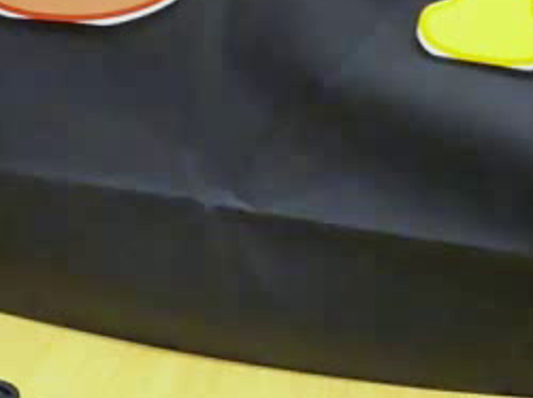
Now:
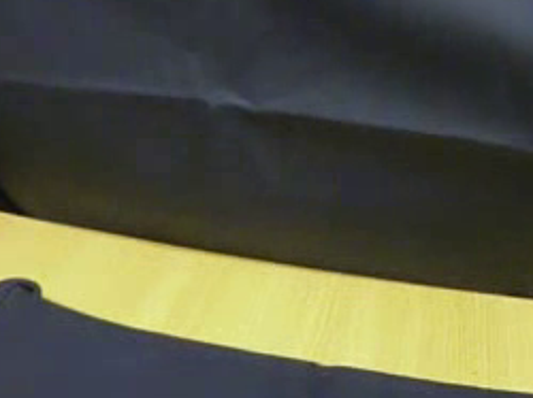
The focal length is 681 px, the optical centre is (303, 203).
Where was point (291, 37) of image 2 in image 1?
[295, 135]
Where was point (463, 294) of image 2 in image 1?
[454, 394]
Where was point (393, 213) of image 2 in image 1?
[389, 317]
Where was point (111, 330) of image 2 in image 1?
out of view
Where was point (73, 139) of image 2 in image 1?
[53, 231]
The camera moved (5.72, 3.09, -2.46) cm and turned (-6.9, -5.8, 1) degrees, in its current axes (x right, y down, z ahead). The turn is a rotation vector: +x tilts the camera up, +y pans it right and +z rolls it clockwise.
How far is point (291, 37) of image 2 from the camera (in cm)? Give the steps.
Same point in image 1: (295, 135)
Lens distortion: too large to triangulate
Depth ≈ 55.4 cm
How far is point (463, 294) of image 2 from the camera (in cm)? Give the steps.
Same point in image 1: (454, 394)
Lens distortion: too large to triangulate
Depth ≈ 67.6 cm
